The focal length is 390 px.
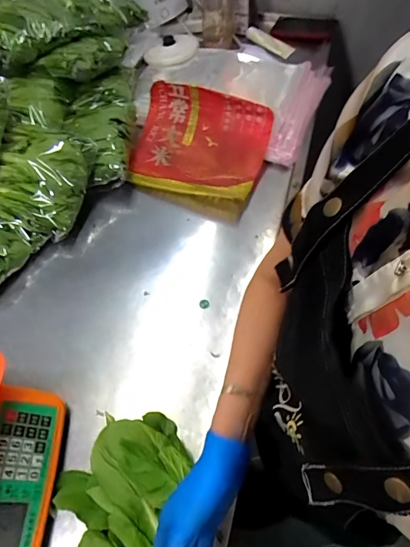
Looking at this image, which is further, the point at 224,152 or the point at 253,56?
the point at 253,56

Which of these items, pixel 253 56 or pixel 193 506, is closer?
pixel 193 506

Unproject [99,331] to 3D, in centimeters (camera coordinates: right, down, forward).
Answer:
(-17.5, 9.7, 64.9)

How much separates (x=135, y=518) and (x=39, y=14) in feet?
3.56

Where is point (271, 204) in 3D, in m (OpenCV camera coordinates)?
(0.128, -0.133, 0.749)

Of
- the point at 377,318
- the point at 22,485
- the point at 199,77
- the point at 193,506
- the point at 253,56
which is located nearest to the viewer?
the point at 377,318

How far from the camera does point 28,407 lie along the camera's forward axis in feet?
1.75

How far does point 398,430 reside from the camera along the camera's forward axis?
224mm

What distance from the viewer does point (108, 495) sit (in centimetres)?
48.6

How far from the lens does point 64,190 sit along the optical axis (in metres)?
0.72

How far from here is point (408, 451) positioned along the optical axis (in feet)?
0.72

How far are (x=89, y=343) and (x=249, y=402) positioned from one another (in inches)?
12.66

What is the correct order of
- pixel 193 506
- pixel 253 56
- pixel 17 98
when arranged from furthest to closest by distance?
pixel 253 56 > pixel 17 98 > pixel 193 506

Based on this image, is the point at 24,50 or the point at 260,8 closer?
the point at 24,50

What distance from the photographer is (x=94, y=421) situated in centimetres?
57.9

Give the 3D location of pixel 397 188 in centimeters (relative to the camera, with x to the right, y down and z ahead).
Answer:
(12.4, -5.5, 25.0)

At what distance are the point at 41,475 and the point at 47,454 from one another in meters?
0.03

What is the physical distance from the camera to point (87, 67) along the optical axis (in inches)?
33.62

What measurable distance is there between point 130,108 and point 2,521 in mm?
764

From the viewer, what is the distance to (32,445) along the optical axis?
1.702ft

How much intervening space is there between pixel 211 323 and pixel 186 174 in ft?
1.12

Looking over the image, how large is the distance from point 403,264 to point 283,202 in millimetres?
528

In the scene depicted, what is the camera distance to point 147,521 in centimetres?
47.8
